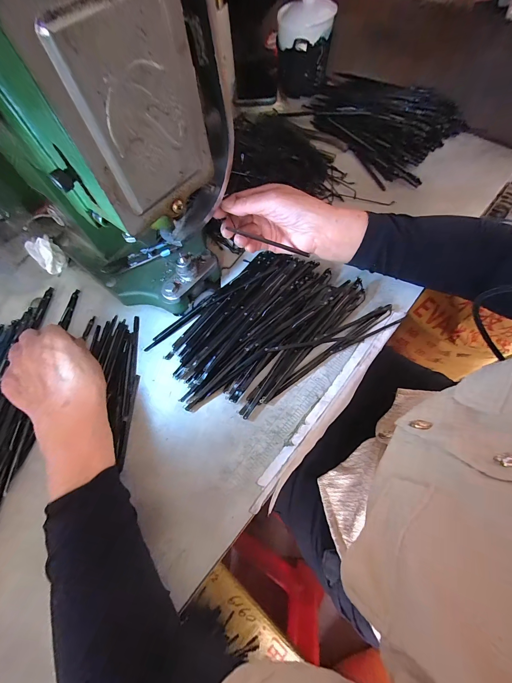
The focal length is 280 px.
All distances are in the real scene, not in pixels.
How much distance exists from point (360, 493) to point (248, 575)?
0.548 m

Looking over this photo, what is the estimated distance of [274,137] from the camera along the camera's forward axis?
1.454 feet

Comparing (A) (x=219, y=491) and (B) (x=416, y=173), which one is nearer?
(A) (x=219, y=491)

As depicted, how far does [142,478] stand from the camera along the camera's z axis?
0.276 m

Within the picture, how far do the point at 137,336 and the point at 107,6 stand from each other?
27.2 cm

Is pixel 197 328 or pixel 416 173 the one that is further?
pixel 416 173

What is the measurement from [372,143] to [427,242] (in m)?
0.236

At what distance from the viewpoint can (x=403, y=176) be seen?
0.418 metres

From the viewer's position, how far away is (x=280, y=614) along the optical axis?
0.631 meters

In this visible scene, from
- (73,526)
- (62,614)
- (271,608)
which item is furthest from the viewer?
(271,608)

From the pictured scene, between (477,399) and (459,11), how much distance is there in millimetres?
559

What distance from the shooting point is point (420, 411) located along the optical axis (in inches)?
10.63

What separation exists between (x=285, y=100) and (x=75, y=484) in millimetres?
644

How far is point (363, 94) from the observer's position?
469mm

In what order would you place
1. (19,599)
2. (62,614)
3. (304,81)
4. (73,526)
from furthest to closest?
(304,81) > (19,599) > (73,526) > (62,614)

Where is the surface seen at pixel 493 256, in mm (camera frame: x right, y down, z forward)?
(258, -92, 302)

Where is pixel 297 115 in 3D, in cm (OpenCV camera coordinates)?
(7.2, -39.7, 48.6)

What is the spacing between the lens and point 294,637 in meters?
0.604

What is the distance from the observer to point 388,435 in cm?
33.5

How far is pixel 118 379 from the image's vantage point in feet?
1.023

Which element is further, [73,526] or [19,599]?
[19,599]

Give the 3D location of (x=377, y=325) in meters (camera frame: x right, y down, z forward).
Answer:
(0.143, -0.019, 0.325)

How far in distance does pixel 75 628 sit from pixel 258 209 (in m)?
0.365
